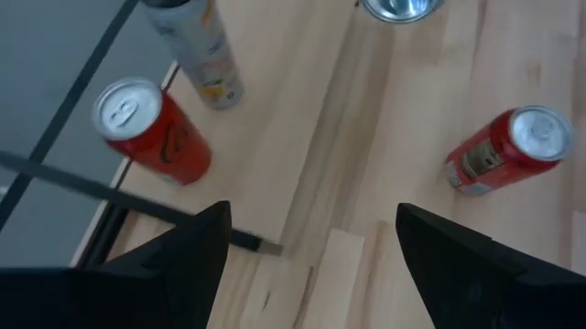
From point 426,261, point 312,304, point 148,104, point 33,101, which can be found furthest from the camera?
point 33,101

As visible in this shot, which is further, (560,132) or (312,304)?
(312,304)

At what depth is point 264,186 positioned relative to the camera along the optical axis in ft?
1.092

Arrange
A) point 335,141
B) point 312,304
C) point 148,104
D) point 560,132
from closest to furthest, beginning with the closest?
point 148,104
point 560,132
point 312,304
point 335,141

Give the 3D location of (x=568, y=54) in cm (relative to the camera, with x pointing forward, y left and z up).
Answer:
(42.3, -39.4, 16.3)

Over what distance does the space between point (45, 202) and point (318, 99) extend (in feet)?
4.831

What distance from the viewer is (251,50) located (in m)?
0.393

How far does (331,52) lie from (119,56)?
1.533 m

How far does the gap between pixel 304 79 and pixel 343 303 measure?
273 mm

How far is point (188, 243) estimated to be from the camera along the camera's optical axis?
0.231 ft

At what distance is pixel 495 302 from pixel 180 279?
0.070 metres

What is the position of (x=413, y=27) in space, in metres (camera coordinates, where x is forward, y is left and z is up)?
(0.449, -0.181, 0.213)

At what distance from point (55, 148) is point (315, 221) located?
1524mm

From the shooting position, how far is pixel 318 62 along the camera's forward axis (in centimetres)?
38.2

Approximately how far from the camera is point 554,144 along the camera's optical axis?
0.837ft

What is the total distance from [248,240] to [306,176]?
20.5 centimetres

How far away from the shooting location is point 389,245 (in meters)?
0.352

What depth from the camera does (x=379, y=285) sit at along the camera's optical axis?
1.111ft

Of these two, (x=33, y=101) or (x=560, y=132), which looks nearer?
(x=560, y=132)

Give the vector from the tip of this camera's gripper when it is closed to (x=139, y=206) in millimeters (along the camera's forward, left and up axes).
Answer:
(83, 111, -7)

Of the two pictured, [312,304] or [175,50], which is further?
[312,304]

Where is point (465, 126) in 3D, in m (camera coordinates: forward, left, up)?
(0.395, -0.229, 0.055)

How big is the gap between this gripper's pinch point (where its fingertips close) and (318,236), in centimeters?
25.7

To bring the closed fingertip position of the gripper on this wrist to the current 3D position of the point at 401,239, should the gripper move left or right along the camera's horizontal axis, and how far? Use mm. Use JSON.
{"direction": "right", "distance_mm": 28}

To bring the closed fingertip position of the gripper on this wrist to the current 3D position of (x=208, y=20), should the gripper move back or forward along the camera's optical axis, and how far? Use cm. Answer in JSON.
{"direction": "forward", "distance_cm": 13.5}

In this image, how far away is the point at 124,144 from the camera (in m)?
0.226

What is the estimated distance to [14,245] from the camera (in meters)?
1.232
